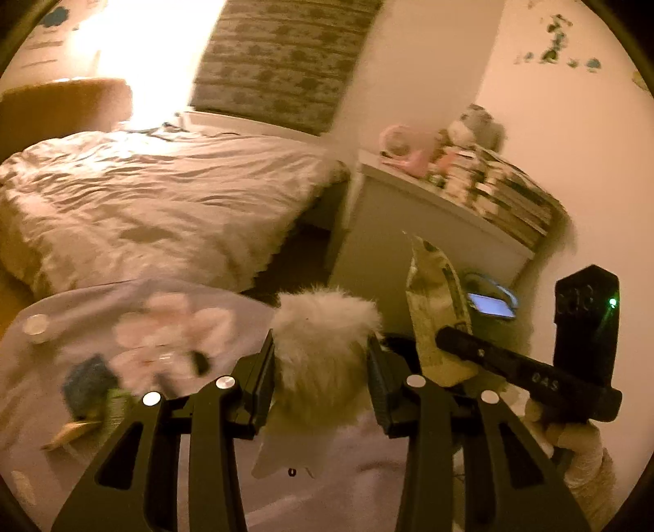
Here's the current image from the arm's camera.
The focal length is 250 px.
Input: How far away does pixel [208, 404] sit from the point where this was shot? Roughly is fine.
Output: 7 centimeters
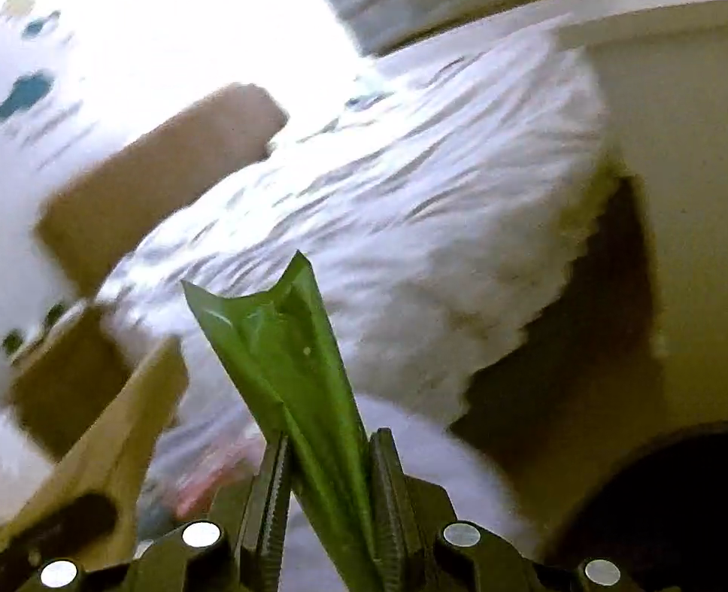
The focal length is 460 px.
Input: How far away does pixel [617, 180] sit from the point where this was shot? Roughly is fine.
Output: 98 centimeters
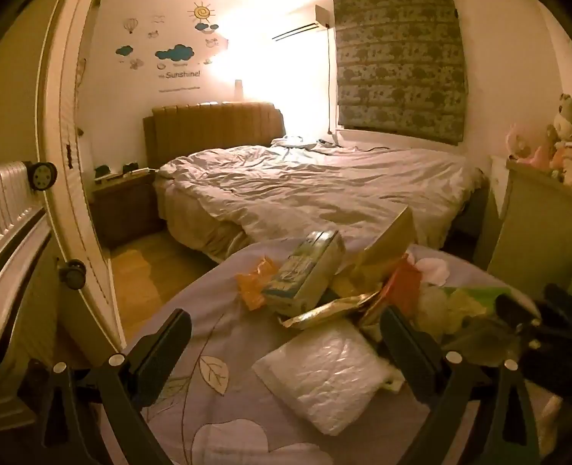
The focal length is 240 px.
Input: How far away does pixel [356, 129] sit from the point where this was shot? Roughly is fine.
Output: 203 centimeters
